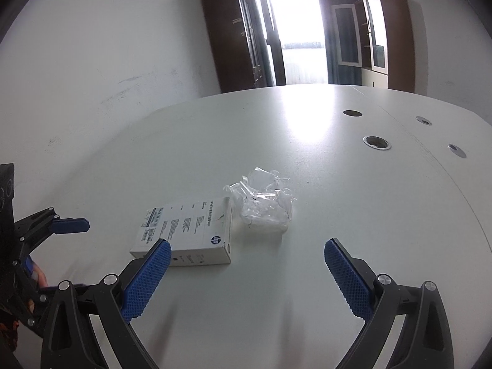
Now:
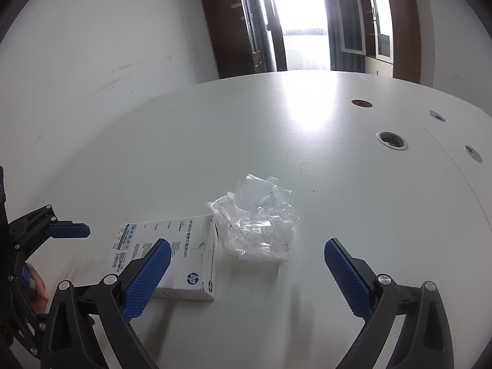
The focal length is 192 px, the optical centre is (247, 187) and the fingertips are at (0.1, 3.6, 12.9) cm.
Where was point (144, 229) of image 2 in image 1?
[171, 210]
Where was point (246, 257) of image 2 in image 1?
[257, 223]
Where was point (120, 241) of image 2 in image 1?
[148, 221]
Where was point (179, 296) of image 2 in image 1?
[201, 259]
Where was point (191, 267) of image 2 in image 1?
[214, 232]
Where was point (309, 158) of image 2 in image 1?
[305, 159]
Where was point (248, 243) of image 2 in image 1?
[258, 213]
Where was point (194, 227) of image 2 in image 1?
[215, 205]
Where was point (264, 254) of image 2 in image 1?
[271, 220]
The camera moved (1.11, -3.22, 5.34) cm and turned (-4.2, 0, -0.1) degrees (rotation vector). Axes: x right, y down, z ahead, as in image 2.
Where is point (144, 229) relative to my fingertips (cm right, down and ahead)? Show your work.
Same point in image 1: (171, 210)
Lens distortion: too large to triangulate
Depth: about 17.7 cm
Right of the camera: about -10.7 cm
Down from the camera: about 4.3 cm
From the fingertips = (right, down, depth) - fingertips = (-10.7, 4.3, 17.7) - (0.1, 3.6, 12.9) = (-10.8, 0.7, 4.8) cm
Is that point where the fingertips would close? no
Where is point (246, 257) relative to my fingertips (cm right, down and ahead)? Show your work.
Same point in image 1: (257, 223)
Lens distortion: too large to triangulate
Depth: about 14.1 cm
Right of the camera: about -0.1 cm
Down from the camera: about 5.4 cm
From the fingertips = (right, down, depth) - fingertips = (-0.1, 5.4, 14.1) - (0.1, 3.6, 12.9) = (-0.2, 1.8, 1.2) cm
Is that point where the fingertips would close? no
